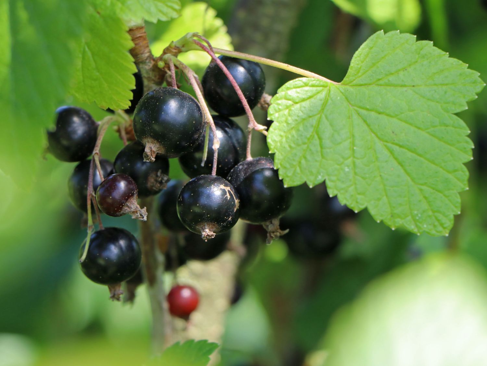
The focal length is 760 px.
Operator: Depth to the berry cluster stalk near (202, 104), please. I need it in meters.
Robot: 0.130 m.
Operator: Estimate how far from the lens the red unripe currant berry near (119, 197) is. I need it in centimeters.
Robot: 12.8 cm.
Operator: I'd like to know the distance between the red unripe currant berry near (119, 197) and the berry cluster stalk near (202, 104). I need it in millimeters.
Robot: 21 mm.
